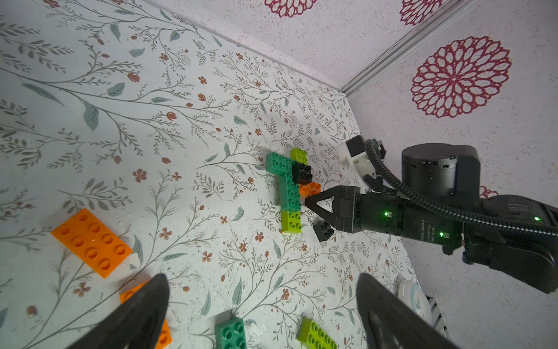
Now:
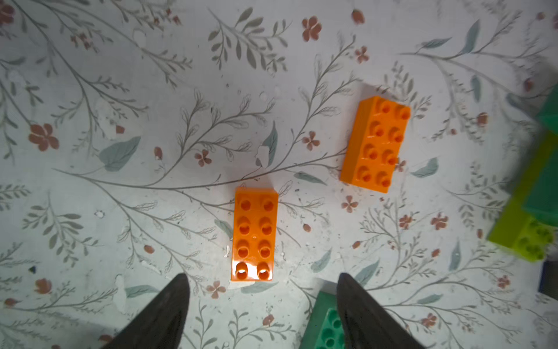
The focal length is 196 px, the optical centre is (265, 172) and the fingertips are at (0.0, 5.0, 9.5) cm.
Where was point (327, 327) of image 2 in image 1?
[226, 344]
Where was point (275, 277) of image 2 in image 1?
[177, 341]
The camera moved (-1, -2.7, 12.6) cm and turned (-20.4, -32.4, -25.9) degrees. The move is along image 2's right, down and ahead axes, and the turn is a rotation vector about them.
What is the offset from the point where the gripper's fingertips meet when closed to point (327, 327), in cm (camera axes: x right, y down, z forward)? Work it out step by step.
Match in image 1: (226, 344)
Lens distortion: small
Corrected for the turn = (226, 344) rotated by (20.4, 32.4, 25.9) degrees = (290, 241)
Disparity in y = 241 - 327 = -86 px
Pixels from centre = 241 - 172 = 69 px
Depth = (focal length * move down - pixels from centre * move ahead) / disparity = (196 * (-2.7) - 69 * 12.6) / (-86) = (-529.2 - 869.4) / (-86) = -1398.6 / (-86) = 16.3 cm
Right of the camera: about 5.2 cm
Down from the camera: about 12.1 cm
From the fingertips = (right, down, depth) - fingertips = (5.2, 12.1, 16.3) - (0.0, 5.0, 9.5) = (5.2, 7.1, 6.8) cm
Between the fingers? no
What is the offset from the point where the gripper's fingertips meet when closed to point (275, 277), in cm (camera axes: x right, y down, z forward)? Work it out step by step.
Match in image 1: (177, 341)
Lens distortion: small
Corrected for the turn = (177, 341) rotated by (20.4, 32.4, 25.9) degrees = (262, 216)
Disparity in y = 216 - 277 = -61 px
Pixels from centre = 216 - 172 = 44 px
Depth = (focal length * move down - pixels from centre * move ahead) / disparity = (196 * (-2.7) - 44 * 12.6) / (-61) = (-529.2 - 554.4) / (-61) = -1083.6 / (-61) = 17.8 cm
Right of the camera: about 0.9 cm
Down from the camera: about 9.0 cm
From the fingertips = (right, down, depth) - fingertips = (0.9, 9.0, 17.8) - (0.0, 5.0, 9.5) = (0.9, 4.0, 8.3) cm
Between the fingers? no
